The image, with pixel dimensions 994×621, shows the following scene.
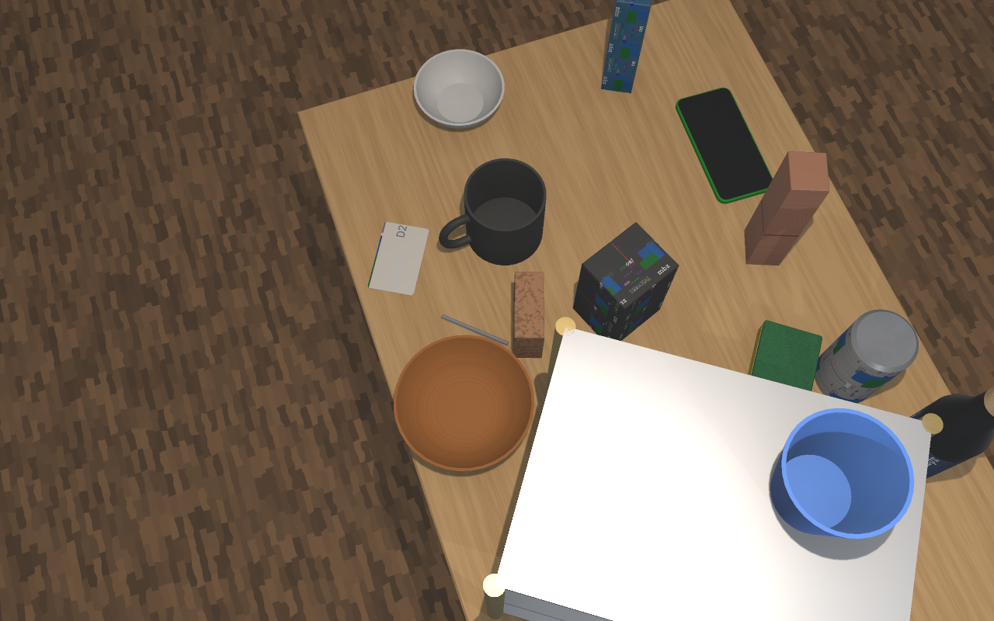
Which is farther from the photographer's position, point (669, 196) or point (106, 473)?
point (106, 473)

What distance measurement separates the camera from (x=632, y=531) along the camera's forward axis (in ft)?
2.244

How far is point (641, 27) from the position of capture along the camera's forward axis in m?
1.041

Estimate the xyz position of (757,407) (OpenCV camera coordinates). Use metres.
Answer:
(0.202, 0.075, 0.718)

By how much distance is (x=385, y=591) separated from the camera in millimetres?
1674

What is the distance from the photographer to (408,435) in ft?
3.172

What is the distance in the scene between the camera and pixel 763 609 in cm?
66.4

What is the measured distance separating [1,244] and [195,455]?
63.4 cm

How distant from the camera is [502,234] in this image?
3.269ft

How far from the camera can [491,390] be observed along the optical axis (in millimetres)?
1014

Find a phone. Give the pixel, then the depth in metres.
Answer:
(724, 145), 1.122 metres

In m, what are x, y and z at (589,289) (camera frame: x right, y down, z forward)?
(0.096, -0.022, 0.970)

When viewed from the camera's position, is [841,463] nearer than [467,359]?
Yes

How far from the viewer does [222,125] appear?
203.3 cm

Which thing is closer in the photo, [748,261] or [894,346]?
[894,346]

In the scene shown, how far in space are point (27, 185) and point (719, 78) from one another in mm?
1516

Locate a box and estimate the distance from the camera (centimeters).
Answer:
(623,283), 93.0 centimeters

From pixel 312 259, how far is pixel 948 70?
147.0 centimetres

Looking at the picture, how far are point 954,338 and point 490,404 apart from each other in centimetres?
124.8
